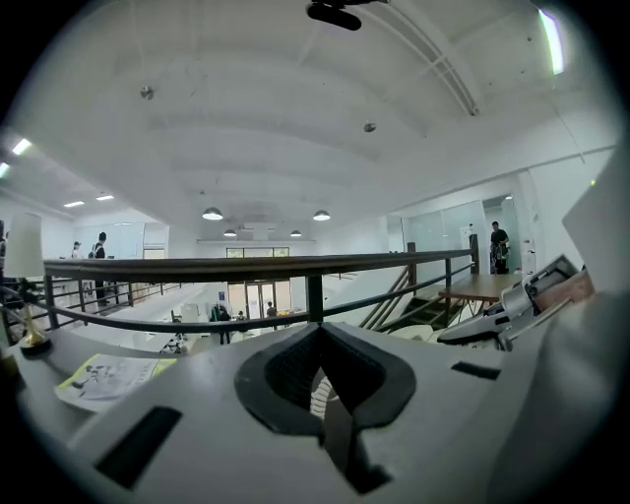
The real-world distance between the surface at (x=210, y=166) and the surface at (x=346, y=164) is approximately 3760 mm.
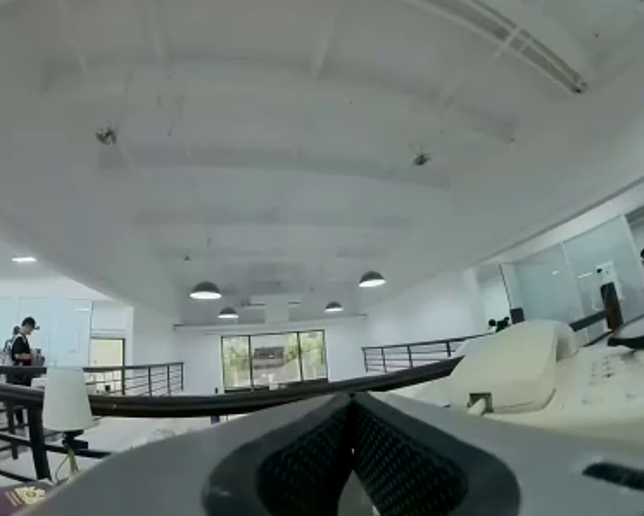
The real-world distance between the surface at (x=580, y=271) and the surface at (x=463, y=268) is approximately 2436 mm.
